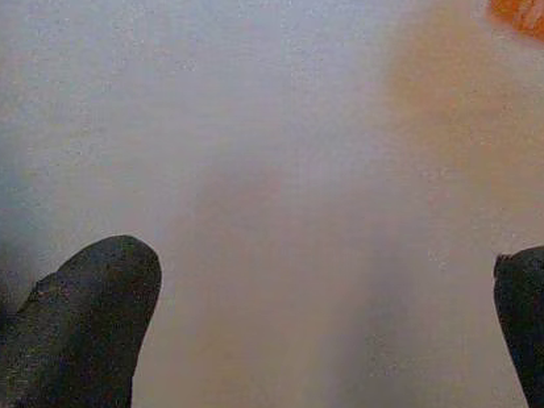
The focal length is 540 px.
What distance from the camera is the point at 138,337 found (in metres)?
0.09

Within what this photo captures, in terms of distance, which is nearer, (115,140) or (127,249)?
(127,249)

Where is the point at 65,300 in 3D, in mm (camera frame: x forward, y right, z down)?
(73, -28, 13)

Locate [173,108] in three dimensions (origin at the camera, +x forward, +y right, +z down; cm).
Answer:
(33.4, -6.1, -5.8)

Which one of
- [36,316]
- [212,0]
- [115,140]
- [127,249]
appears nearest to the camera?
[36,316]

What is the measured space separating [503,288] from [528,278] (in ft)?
0.04

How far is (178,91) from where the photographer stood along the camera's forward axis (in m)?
0.33

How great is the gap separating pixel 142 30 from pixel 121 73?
30 millimetres

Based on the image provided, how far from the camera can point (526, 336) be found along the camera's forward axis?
0.287 feet

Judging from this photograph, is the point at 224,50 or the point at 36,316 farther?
the point at 224,50

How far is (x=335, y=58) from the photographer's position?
311 mm

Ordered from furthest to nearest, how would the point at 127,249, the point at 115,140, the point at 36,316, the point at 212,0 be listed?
1. the point at 115,140
2. the point at 212,0
3. the point at 127,249
4. the point at 36,316

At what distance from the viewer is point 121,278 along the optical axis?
0.271 ft

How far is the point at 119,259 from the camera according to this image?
86mm

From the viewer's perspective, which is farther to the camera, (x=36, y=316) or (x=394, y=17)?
(x=394, y=17)

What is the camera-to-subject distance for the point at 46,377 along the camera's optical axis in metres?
0.06

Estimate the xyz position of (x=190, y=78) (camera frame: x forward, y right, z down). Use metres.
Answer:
(0.321, -0.048, -0.074)

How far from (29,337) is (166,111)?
0.28 meters

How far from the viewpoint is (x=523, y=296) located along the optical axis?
3.49 inches

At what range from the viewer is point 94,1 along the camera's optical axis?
0.29 metres

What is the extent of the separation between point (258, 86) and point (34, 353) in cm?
27.6

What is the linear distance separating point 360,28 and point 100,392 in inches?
10.54

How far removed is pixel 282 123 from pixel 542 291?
0.27 metres
